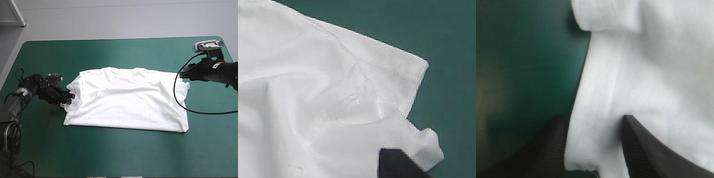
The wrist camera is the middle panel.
> what is distance of point (283,35) to the camera
Roughly is fine.
Along the camera's viewing axis, point (283,35) is 39cm out.
> What is the distance between the camera and point (245,84)? Roughly is fine.
The distance from the camera to point (245,84) is 37cm.
> Estimate depth: the T-shirt located at (316,140). Roughly is fine.
The T-shirt located at (316,140) appears at a camera distance of 37cm.
> In the actual world, point (283,35) is how far from the T-shirt located at (316,140)? Roughly is fine.
The straight-line distance between point (283,35) and the T-shirt located at (316,140) is 10cm.
> If I'm looking through this camera, how far away is point (429,167)? Roughly is fine.
Point (429,167) appears at a camera distance of 36cm.
> How far would I have to move to get from point (247,21) to point (245,84) in a straight line? Roughly is fine.
The segment joining point (247,21) and point (245,84) has a length of 7cm.
> camera to point (463,75) distance pls
Roughly is fine.
Relative to the camera, point (463,75) sits at a depth of 40cm.
> Depth reading at point (325,100)? Roughly is fine.
Relative to the camera, point (325,100) sits at a depth of 38cm.
